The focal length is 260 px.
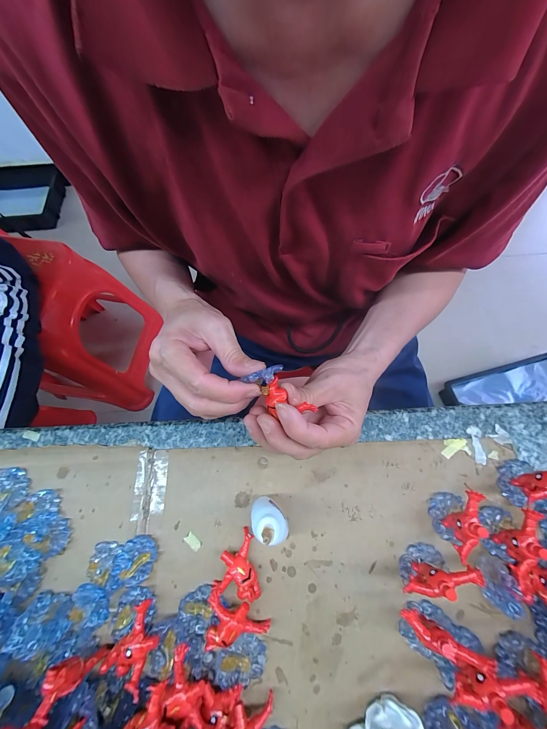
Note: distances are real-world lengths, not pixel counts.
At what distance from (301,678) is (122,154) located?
398 millimetres

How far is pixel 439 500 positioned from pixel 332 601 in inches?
4.83

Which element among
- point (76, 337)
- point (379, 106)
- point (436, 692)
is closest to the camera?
point (379, 106)

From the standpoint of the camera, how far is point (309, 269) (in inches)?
9.37

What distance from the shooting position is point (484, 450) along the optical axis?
0.25 m

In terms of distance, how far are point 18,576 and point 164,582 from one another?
0.373ft

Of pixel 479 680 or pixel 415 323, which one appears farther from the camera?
pixel 415 323

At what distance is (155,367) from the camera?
0.19 meters

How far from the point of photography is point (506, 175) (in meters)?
0.19

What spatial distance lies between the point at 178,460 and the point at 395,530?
204 millimetres

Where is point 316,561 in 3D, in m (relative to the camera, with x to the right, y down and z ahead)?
(0.036, 0.166, 0.221)

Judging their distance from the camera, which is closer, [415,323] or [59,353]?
[415,323]

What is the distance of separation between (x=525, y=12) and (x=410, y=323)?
203mm

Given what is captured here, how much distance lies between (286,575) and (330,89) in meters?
0.33

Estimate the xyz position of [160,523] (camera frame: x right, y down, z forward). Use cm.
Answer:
(-10.1, 14.1, 23.4)

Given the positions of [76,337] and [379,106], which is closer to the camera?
[379,106]

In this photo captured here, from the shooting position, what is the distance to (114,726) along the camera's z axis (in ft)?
0.58

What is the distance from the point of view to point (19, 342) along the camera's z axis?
50.3 cm

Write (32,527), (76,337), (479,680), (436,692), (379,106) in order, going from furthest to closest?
(76,337) → (32,527) → (436,692) → (479,680) → (379,106)

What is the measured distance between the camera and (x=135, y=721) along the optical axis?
0.556 ft

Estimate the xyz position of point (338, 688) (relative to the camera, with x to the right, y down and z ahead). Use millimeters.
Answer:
(48, 239, 194)

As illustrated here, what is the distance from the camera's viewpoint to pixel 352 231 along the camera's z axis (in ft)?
0.67

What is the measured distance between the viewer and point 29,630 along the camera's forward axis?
19.2cm
